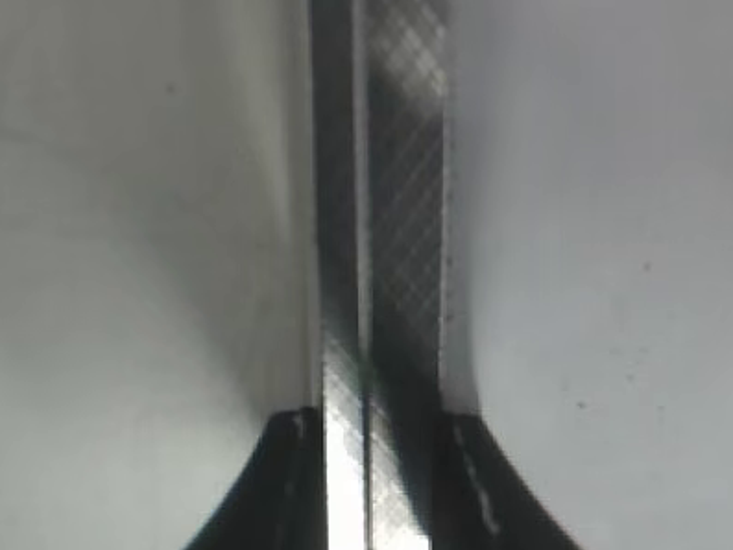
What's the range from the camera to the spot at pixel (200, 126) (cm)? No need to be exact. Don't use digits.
Eleven centimetres

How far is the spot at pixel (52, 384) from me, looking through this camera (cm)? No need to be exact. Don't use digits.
Twelve centimetres

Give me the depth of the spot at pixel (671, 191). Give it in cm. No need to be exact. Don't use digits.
Eleven centimetres

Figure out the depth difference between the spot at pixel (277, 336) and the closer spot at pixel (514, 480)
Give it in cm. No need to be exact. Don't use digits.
Two centimetres

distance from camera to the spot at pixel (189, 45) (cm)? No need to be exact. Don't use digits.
Ten centimetres

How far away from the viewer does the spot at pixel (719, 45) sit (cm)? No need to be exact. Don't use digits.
Eleven centimetres

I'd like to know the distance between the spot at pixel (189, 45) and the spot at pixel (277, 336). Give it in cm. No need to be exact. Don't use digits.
Four centimetres

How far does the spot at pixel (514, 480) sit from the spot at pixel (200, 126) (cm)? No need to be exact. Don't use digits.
Five centimetres

